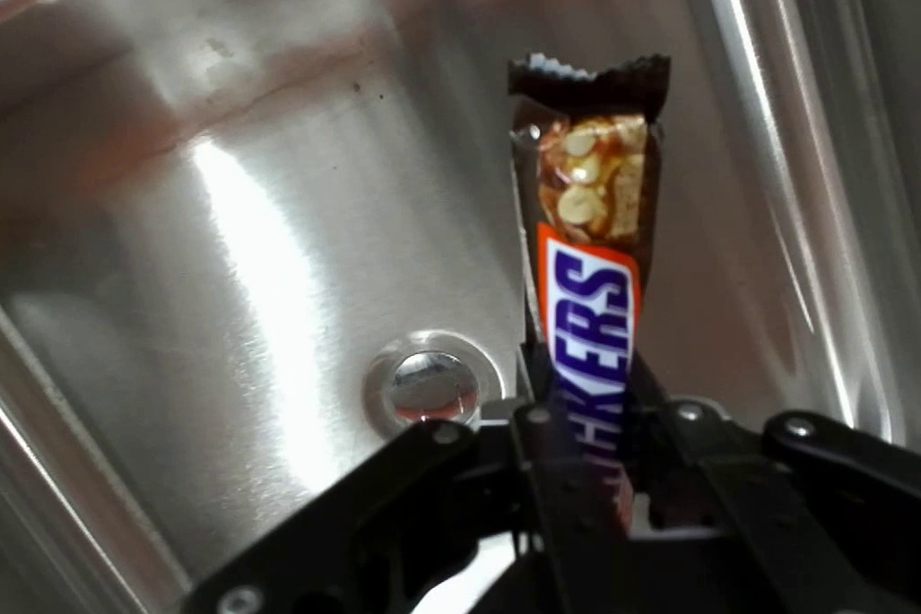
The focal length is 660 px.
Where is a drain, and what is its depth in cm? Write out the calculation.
Location: (432, 386)
Opposite edges: (364, 388), (496, 371)
Size in pixels = √((496 − 364)² + (388 − 371)²) = 133 px
True size ≈ 6.3 cm
Depth = focal length × true size ÷ size in pixels = 660 × 6.3 ÷ 133 = 31.3 cm
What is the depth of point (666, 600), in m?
0.084
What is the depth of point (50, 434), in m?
0.294
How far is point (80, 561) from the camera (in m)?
0.301
